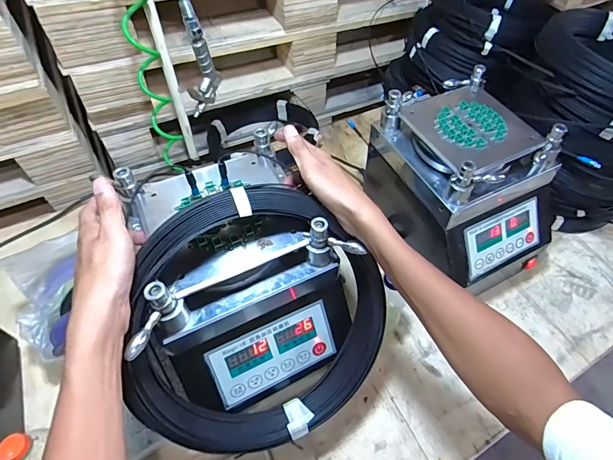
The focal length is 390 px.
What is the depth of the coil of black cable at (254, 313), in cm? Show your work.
Edge pixels: (254, 185), (254, 452)
Actual span ≈ 30.6 cm
Apparent span = 452 - 185 = 267 px
Distance = focal length · actual span / apparent span = 390 · 30.6 / 267 = 44.7 cm
